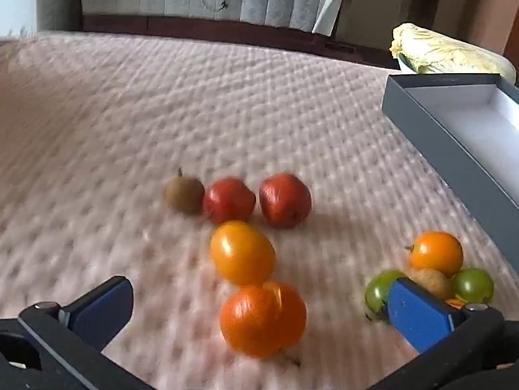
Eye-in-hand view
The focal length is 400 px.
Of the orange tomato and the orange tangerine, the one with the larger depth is the orange tomato.
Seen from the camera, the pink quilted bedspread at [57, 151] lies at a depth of 29.1 centimeters.
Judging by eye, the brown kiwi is 25.0 centimeters from the camera.
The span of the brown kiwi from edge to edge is 2.6 centimeters.
